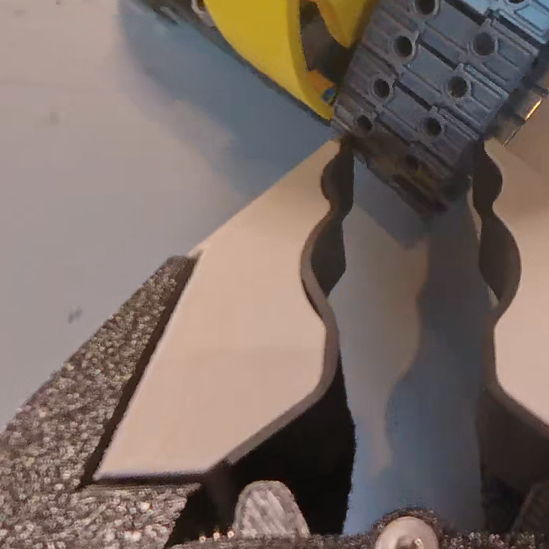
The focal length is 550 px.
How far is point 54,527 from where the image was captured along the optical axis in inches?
2.74

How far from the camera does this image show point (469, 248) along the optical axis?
0.549ft

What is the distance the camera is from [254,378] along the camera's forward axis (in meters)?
0.079

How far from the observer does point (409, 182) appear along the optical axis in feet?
0.459

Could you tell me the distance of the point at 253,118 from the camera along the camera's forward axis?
0.636ft

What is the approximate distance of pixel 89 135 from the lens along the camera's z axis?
212 millimetres

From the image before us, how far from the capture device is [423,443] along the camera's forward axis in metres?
0.168

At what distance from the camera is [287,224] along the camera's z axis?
10.4cm

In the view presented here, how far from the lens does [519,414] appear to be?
6.6 cm
